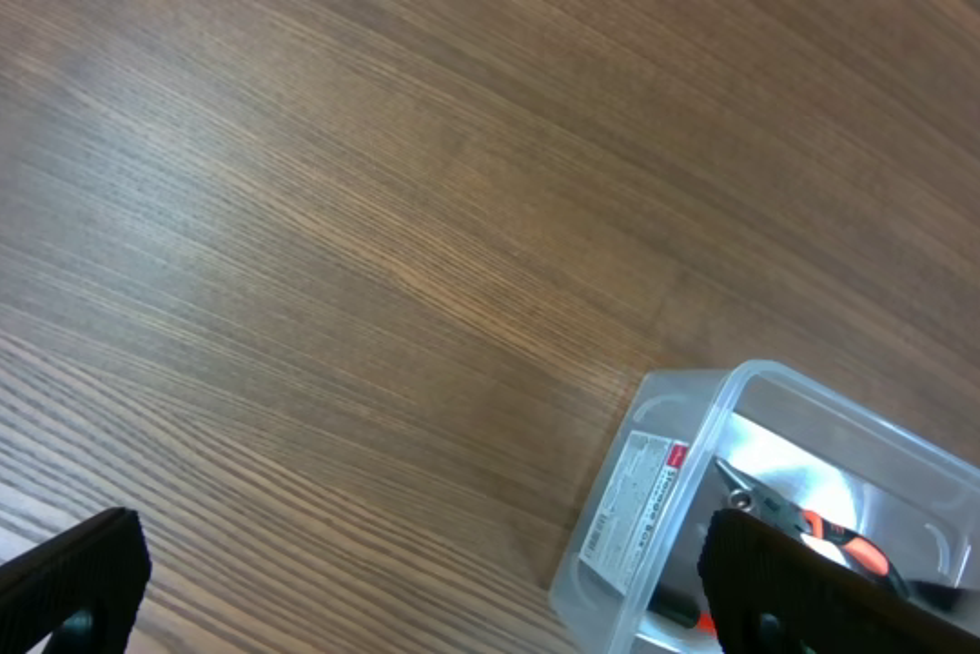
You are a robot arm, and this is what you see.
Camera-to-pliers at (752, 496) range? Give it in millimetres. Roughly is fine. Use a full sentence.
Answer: The camera is separated from the pliers by 384 mm.
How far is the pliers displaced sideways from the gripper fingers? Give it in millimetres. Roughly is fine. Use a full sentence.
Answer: The lateral move that lines the hand up with the pliers is 212 mm right.
